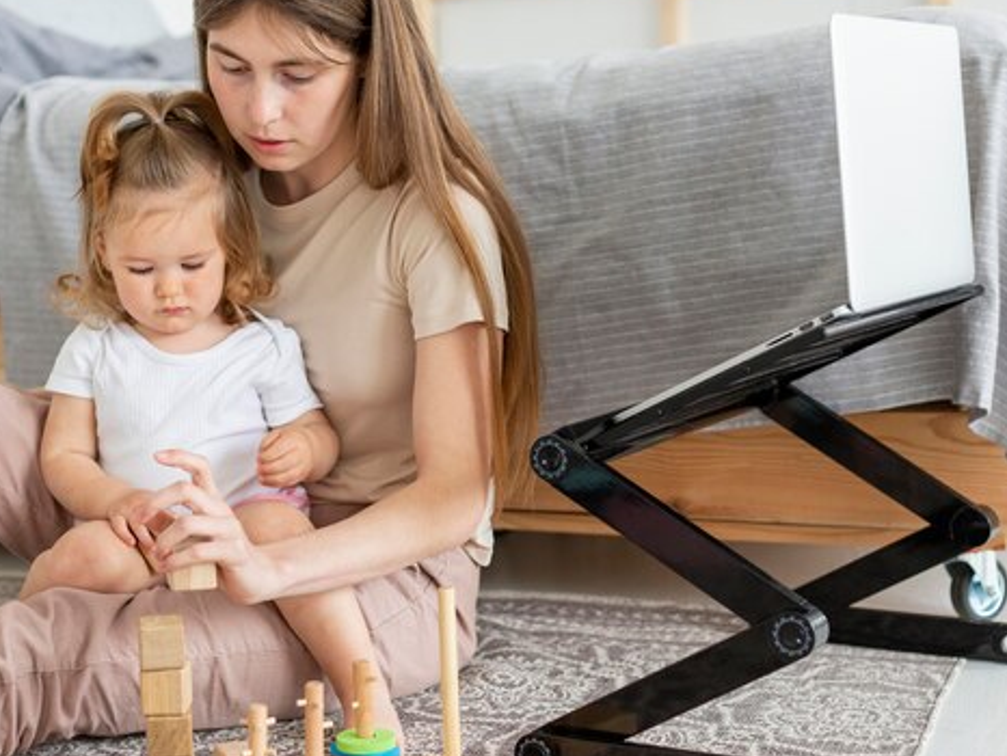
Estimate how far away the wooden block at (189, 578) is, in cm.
130.7
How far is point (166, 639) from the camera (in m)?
1.31
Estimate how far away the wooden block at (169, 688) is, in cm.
133.6
